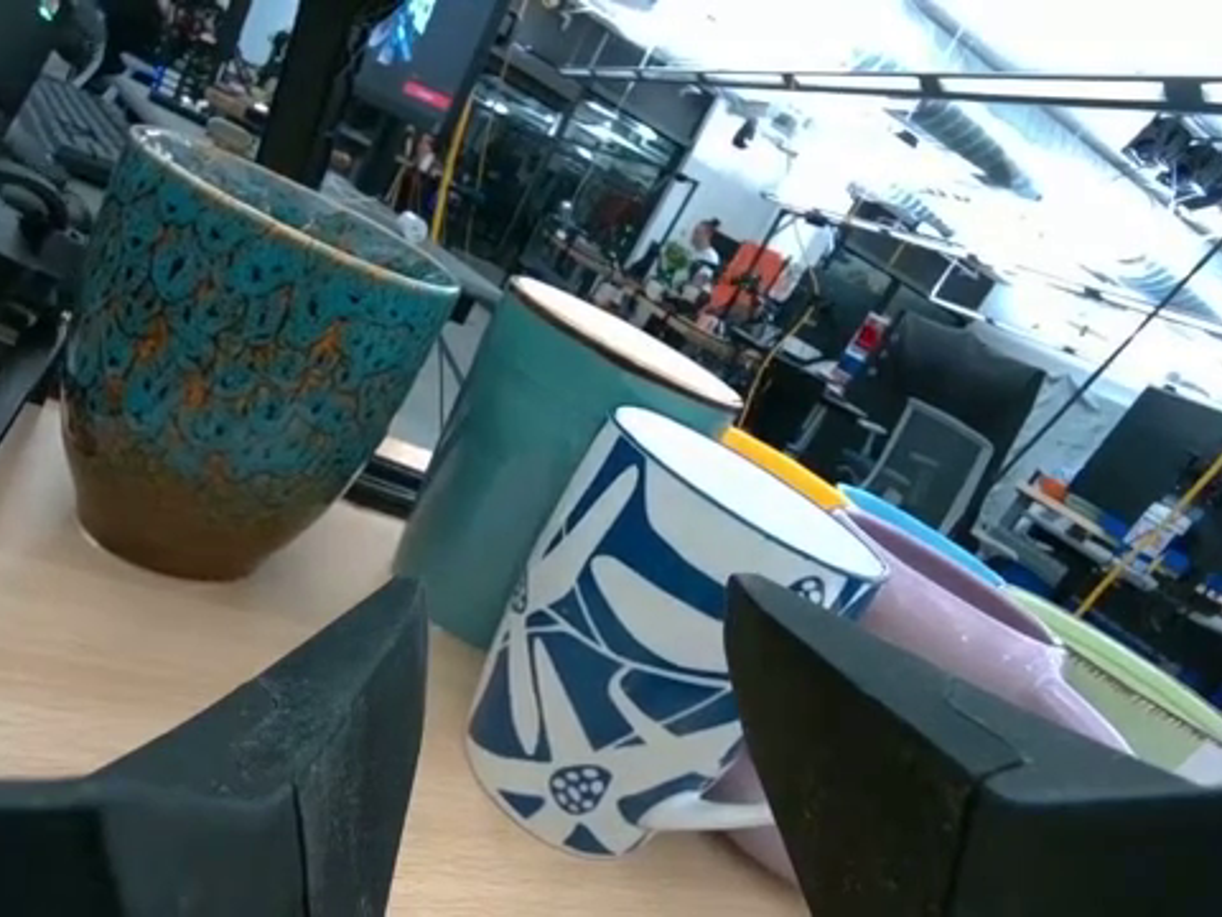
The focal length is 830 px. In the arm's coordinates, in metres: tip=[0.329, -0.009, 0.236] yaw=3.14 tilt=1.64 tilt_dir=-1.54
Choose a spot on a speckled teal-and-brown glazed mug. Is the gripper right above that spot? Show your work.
Speckled teal-and-brown glazed mug: at (240, 360)
Spot straight below the gripper: below the picture
Error right in the picture ~ -0.075 m
Error up in the picture ~ 0.102 m
Picture right, in the arm's axes = (cos(yaw), sin(yaw)) = (cos(3.14), sin(3.14)) = (-1.000, 0.002)
Picture up, in the arm's axes = (-sin(yaw), cos(yaw)) = (-0.002, -1.000)
Move = error right * picture right + error up * picture up = -0.075 * (-1.000, 0.002) + 0.102 * (-0.002, -1.000) = (0.075, -0.102) m
Target = tip + move = (0.329, -0.009) + (0.075, -0.102) = (0.404, -0.111) m
Distance to move = sqrt(0.075**2 + (-0.102)**2) = 0.127 m
Lined up (within 0.02 m)? 0.127 >= 0.02, so no
